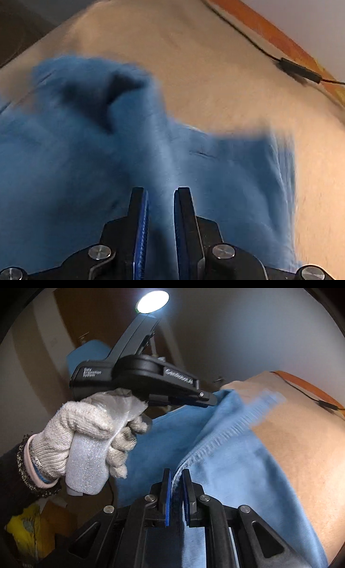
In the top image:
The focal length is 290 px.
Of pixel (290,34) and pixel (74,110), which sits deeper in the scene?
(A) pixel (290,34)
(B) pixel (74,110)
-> A
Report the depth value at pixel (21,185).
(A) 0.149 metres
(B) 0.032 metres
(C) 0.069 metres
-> A
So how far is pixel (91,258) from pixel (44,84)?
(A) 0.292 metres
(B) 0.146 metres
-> B
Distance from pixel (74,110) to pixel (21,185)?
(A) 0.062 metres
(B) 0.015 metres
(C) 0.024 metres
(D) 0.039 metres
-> A
